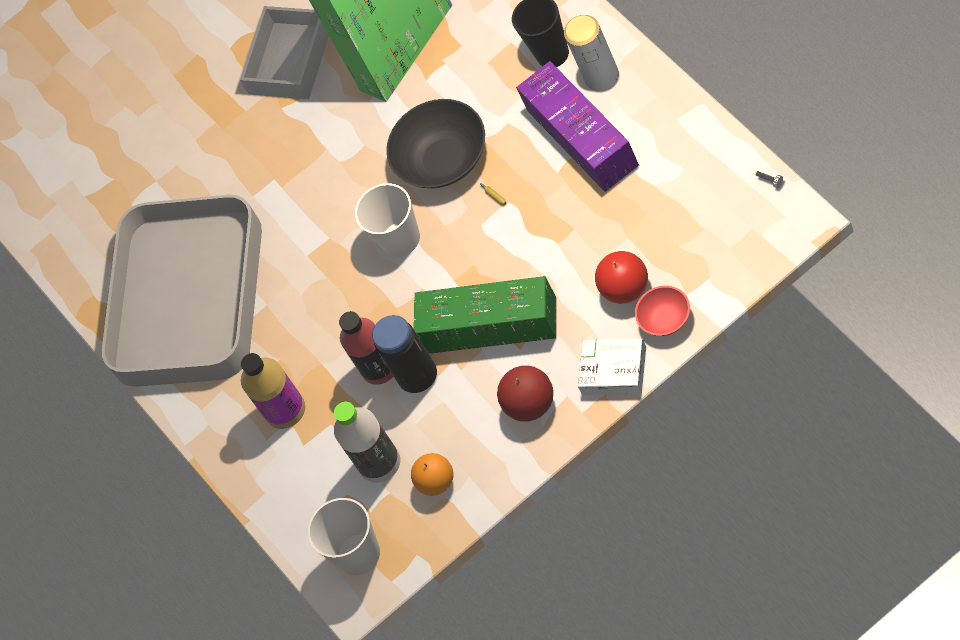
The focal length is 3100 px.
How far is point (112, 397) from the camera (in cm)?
541.9
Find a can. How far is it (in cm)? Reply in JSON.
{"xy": [591, 52], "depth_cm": 451.5}
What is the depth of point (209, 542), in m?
5.228
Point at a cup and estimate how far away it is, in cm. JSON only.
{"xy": [344, 535], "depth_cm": 435.4}
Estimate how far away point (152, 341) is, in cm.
461.0
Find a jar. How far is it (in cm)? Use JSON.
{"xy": [404, 354], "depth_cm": 434.7}
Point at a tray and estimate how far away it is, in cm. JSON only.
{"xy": [182, 291], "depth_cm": 463.8}
